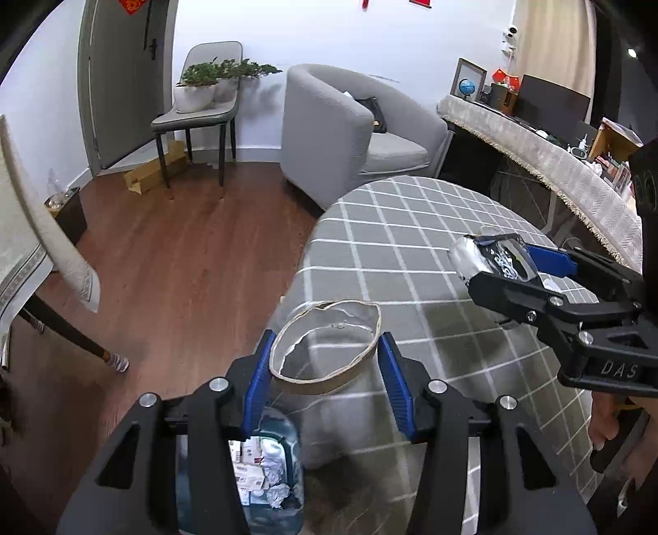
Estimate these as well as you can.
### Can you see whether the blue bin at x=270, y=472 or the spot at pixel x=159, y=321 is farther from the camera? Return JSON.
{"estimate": "spot at pixel x=159, y=321"}

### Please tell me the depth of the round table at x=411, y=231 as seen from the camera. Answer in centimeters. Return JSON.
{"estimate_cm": 24.8}

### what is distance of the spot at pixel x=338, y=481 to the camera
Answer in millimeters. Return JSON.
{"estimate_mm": 101}

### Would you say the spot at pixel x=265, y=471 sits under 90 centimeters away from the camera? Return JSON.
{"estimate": true}

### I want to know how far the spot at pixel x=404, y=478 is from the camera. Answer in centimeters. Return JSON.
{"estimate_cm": 9.5}

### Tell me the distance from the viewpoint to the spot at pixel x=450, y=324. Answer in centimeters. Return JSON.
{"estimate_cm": 17.2}

